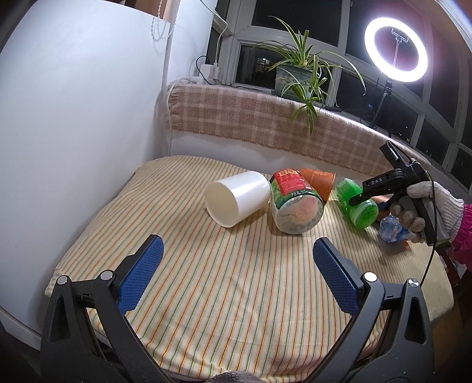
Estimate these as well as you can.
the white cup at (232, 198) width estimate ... 6.7 centimetres
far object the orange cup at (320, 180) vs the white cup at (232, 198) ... The orange cup
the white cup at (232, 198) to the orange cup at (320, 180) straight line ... 22.9 centimetres
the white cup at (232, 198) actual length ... 11.4 centimetres
